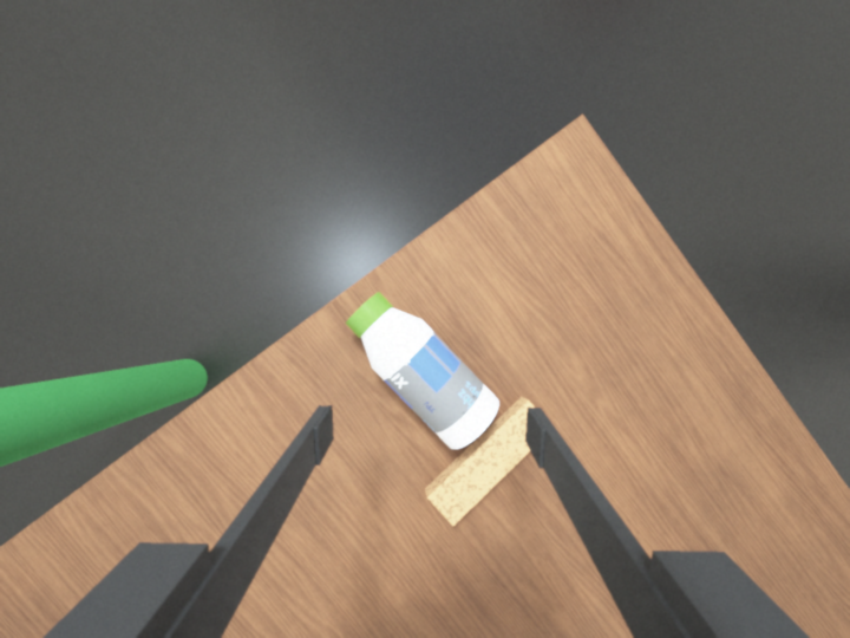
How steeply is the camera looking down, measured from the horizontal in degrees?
83 degrees
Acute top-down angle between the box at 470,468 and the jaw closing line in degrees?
42 degrees
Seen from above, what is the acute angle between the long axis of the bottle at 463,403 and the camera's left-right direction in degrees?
46 degrees
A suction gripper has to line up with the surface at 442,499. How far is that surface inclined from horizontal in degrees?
0 degrees
